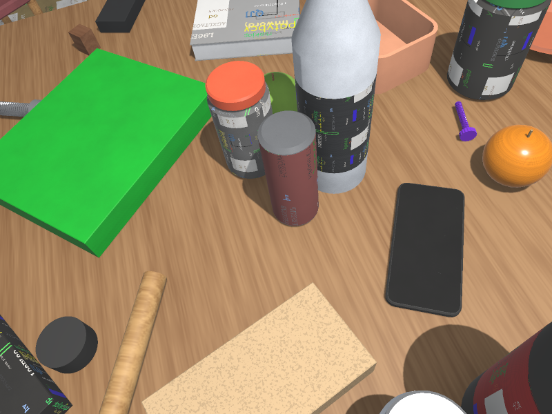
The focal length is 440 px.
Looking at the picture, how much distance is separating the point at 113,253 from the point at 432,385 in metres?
0.359

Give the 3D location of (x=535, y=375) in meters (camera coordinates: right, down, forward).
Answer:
(0.142, 0.093, 0.242)

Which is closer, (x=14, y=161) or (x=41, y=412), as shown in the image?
(x=41, y=412)

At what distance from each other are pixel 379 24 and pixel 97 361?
58.9 cm

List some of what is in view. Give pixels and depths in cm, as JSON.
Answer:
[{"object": "block", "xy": [84, 39], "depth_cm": 68.0}, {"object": "phone", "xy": [427, 250], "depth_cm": 45.6}, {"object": "jar", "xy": [239, 114], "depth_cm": 44.3}, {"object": "box", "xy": [99, 147], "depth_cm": 54.3}]

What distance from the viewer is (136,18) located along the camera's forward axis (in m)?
0.744

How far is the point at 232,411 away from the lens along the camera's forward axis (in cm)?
36.7

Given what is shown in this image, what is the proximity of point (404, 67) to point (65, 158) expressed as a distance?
44.4 cm

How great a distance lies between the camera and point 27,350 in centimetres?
44.7

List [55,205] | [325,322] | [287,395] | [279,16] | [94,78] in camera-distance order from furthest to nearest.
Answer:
[279,16]
[94,78]
[55,205]
[325,322]
[287,395]

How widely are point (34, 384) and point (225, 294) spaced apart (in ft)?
0.622

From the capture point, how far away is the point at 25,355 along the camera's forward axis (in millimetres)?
426

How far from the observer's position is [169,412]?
0.371 m

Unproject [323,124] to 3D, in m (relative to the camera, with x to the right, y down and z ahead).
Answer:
(0.046, -0.078, 0.420)

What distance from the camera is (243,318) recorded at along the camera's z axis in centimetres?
44.6

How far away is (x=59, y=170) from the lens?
1.739 feet

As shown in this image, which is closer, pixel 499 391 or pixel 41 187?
pixel 499 391

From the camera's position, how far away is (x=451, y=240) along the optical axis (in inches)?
18.08
